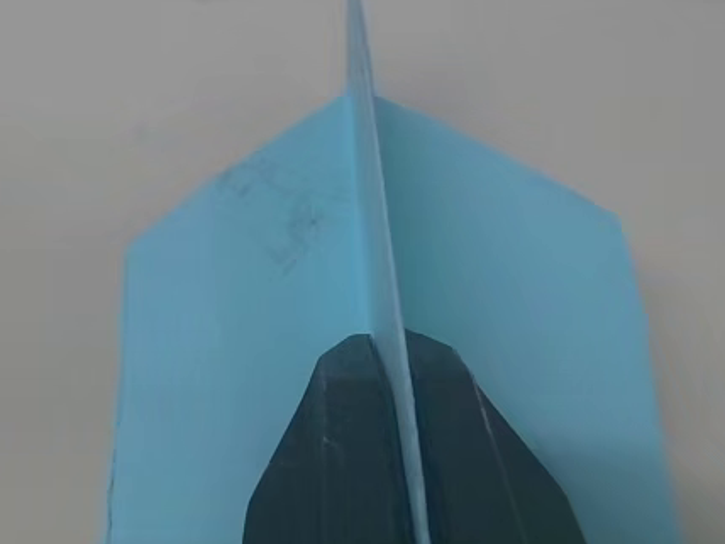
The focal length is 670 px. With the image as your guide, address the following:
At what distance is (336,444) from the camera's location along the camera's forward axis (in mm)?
67

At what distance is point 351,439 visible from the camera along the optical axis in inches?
2.67

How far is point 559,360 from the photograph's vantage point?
11.0cm

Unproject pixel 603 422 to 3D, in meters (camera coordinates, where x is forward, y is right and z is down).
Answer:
(0.109, 0.039, 0.024)

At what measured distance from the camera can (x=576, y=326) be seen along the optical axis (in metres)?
0.12

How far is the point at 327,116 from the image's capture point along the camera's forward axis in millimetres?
135

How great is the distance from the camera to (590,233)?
0.13 metres

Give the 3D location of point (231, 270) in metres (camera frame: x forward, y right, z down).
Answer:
(0.119, -0.024, 0.000)

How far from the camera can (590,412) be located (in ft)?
0.35

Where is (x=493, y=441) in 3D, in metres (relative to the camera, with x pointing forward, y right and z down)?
(0.069, 0.014, 0.018)

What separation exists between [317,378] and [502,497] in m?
0.02

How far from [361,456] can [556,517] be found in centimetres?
1.9

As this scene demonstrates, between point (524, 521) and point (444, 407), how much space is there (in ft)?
0.05

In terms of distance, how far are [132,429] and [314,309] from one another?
3.9 centimetres

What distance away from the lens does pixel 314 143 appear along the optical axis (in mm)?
130

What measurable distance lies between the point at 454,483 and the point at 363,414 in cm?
1.2

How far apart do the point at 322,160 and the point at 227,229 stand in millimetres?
22

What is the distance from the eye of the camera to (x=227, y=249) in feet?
0.40
